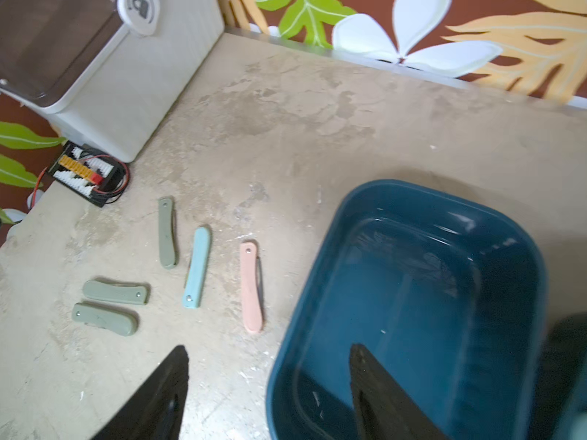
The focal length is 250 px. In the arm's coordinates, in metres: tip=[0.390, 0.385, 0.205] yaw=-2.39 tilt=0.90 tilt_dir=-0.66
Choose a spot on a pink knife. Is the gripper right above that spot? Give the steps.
Pink knife: at (251, 288)
Going straight down, the gripper lands at: (301, 347)
Gap right in the image: about -0.056 m
Gap up in the image: about 0.059 m
Image right, in the arm's axes = (cos(yaw), sin(yaw)) = (cos(-2.39), sin(-2.39)) = (-0.731, -0.683)
Image up, in the arm's axes = (-sin(yaw), cos(yaw)) = (0.683, -0.731)
Move = gap right * image right + gap up * image up = -0.056 * (-0.731, -0.683) + 0.059 * (0.683, -0.731) = (0.081, -0.005) m
New position = tip + move = (0.390, 0.385) + (0.081, -0.005) = (0.471, 0.380) m
Length of the move = sqrt(0.081^2 + (-0.005)^2) = 0.081 m
Lined up (within 0.02 m)? 0.081 >= 0.02, so no
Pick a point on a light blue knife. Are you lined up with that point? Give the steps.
Light blue knife: at (196, 266)
Going straight down, the gripper lands at: (301, 347)
Gap right in the image: about -0.128 m
Gap up in the image: about 0.086 m
Image right, in the arm's axes = (cos(yaw), sin(yaw)) = (cos(-2.39), sin(-2.39)) = (-0.731, -0.683)
Image up, in the arm's axes = (-sin(yaw), cos(yaw)) = (0.683, -0.731)
Move = gap right * image right + gap up * image up = -0.128 * (-0.731, -0.683) + 0.086 * (0.683, -0.731) = (0.152, 0.025) m
New position = tip + move = (0.390, 0.385) + (0.152, 0.025) = (0.542, 0.410) m
Length of the move = sqrt(0.152^2 + 0.025^2) = 0.154 m
Lined up (within 0.02 m)? 0.154 >= 0.02, so no
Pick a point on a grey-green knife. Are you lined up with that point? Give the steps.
Grey-green knife: at (167, 232)
Going straight down, the gripper lands at: (301, 347)
Gap right in the image: about -0.177 m
Gap up in the image: about 0.133 m
Image right, in the arm's axes = (cos(yaw), sin(yaw)) = (cos(-2.39), sin(-2.39)) = (-0.731, -0.683)
Image up, in the arm's axes = (-sin(yaw), cos(yaw)) = (0.683, -0.731)
Move = gap right * image right + gap up * image up = -0.177 * (-0.731, -0.683) + 0.133 * (0.683, -0.731) = (0.220, 0.024) m
New position = tip + move = (0.390, 0.385) + (0.220, 0.024) = (0.610, 0.409) m
Length of the move = sqrt(0.220^2 + 0.024^2) = 0.221 m
Lined up (within 0.02 m)? 0.221 >= 0.02, so no
